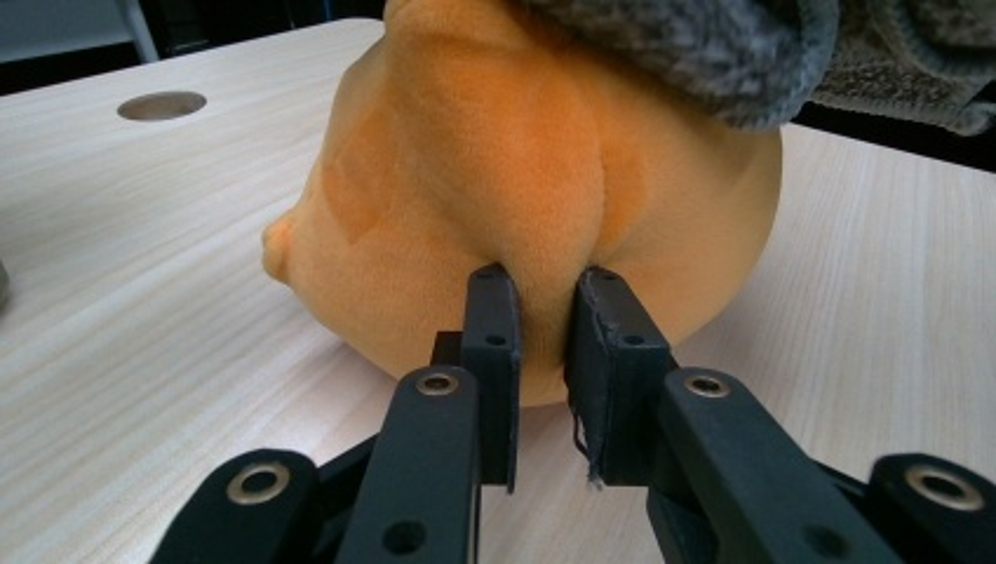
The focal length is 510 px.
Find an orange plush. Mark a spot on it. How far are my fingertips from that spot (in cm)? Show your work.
Where the fingertips would meet: at (541, 315), depth ≈ 11.4 cm
Orange plush: at (517, 156), depth ≈ 10.1 cm
Ahead = object depth - fingertip depth = 10.1 - 11.4 = -1.3 cm
Right of the fingertips ≈ -0.6 cm
Down from the fingertips ≈ -3.2 cm
Straight-line distance = sqrt(ahead^2 + right^2 + down^2) = sqrt((-1.3)^2 + (-0.6)^2 + (-3.2)^2) = 3.5 cm
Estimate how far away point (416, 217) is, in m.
0.100
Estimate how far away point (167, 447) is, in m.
0.140
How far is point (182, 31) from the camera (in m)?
1.821
